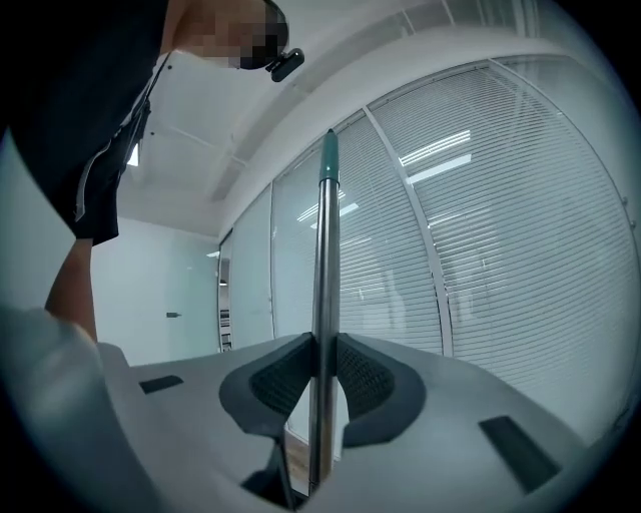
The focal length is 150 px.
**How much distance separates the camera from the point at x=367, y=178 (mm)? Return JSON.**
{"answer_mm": 706}

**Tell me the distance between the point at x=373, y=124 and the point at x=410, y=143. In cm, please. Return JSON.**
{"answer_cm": 31.2}

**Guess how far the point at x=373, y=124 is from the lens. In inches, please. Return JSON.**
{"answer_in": 28.2}

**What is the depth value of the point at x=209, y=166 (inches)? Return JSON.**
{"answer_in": 73.6}

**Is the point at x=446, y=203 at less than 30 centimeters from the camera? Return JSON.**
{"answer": false}

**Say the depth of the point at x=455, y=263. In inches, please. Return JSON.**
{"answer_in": 17.0}

